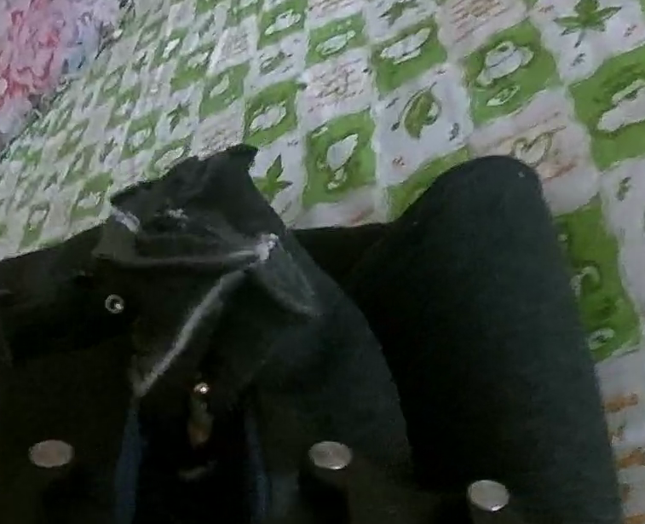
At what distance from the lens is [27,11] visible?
486 mm

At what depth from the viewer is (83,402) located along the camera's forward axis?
3.49 inches

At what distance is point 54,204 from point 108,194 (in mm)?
81

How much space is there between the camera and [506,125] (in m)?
0.17

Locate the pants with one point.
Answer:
(474, 342)

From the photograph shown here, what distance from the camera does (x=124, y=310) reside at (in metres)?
0.12

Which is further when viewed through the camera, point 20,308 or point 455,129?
point 455,129

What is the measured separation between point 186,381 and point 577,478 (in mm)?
88

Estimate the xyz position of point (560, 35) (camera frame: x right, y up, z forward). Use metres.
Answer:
(0.097, 0.082, 0.174)

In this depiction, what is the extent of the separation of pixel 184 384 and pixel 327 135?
0.519ft

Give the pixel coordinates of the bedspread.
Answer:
(619, 1)

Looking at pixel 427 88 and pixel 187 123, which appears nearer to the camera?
pixel 427 88

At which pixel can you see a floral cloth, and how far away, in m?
(5, 26), 0.480 m

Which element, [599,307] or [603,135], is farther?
[603,135]

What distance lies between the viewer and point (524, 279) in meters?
0.12

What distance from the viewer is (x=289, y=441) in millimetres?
90

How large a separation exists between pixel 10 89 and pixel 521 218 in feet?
1.85

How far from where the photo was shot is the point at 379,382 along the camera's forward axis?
0.390 feet

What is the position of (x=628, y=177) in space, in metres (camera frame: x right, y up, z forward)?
(0.089, 0.021, 0.130)

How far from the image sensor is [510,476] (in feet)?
0.34
